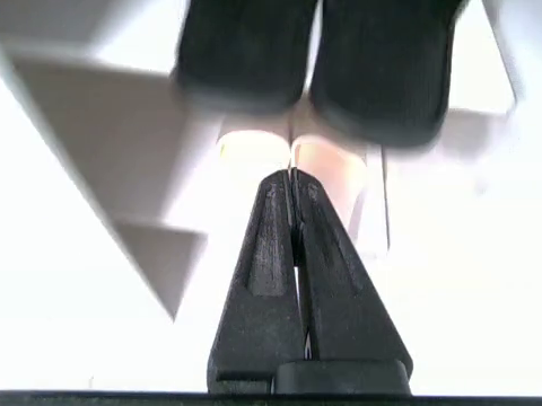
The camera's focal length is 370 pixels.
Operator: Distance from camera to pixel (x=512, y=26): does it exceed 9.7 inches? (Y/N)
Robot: Y.
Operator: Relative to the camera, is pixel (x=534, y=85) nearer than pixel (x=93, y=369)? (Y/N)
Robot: Y.
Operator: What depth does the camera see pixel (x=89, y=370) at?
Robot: 25.2 inches.
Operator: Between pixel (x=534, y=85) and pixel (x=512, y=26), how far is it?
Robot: 3.3 inches.
